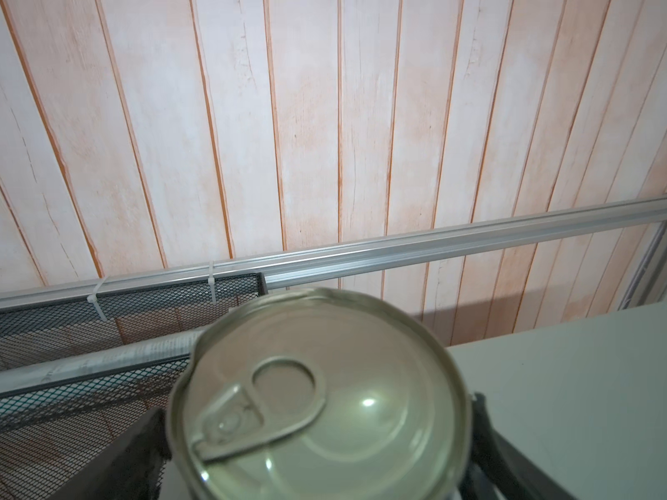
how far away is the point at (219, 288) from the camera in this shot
The depth is 11.1 inches.

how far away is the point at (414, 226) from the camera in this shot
The depth is 16.0 inches.

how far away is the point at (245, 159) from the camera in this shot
The depth is 11.7 inches.

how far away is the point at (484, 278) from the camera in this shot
The depth is 19.3 inches.

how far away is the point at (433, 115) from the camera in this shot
The depth is 14.2 inches.

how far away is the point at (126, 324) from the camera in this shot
The depth is 11.8 inches.

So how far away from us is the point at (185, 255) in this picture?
12.0 inches, roughly.

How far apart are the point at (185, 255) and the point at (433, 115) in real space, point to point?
Roughly 13.2 inches.

